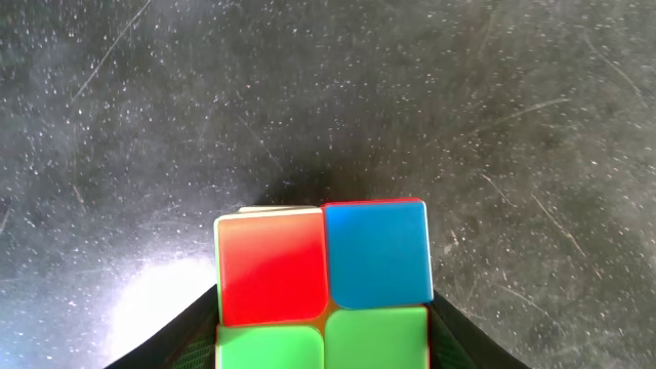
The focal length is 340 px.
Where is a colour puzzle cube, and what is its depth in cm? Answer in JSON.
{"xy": [326, 283], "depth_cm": 8.9}
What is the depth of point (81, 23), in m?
0.13
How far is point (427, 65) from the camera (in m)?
0.14
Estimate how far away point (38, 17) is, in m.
0.13
